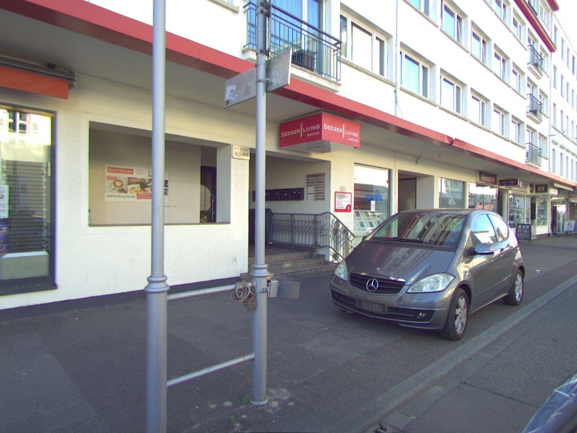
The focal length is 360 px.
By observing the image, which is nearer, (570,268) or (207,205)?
(207,205)

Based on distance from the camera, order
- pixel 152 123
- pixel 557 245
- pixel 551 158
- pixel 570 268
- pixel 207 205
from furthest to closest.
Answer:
pixel 551 158, pixel 557 245, pixel 570 268, pixel 207 205, pixel 152 123

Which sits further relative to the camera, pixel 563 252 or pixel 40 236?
pixel 563 252

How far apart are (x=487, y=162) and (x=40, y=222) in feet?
49.4

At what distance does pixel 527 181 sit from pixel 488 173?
21.2 ft

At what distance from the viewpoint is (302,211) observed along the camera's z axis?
9811mm

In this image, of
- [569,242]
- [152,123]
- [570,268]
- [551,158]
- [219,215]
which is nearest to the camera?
[152,123]

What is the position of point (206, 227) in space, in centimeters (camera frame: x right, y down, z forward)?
(-152, 19, 657)

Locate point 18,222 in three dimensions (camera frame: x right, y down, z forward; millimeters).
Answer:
(-3671, 79, 4752)

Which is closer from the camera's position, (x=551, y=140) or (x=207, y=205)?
(x=207, y=205)

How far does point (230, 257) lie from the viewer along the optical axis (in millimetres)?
6968

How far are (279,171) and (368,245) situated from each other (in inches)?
222

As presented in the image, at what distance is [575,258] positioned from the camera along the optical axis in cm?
1273

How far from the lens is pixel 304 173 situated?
9.73 metres

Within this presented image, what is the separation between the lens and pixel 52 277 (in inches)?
194

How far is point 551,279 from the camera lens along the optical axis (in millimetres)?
8487

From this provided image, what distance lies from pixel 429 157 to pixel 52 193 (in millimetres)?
11571

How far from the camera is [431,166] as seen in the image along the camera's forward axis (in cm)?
1294

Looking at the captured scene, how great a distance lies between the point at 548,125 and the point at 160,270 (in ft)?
92.9

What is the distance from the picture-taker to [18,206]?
4753 millimetres

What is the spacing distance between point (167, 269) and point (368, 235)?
11.2 feet

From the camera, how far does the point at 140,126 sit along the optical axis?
567 cm

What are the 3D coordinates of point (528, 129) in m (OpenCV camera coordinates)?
(14.19, -4.94, 21.54)
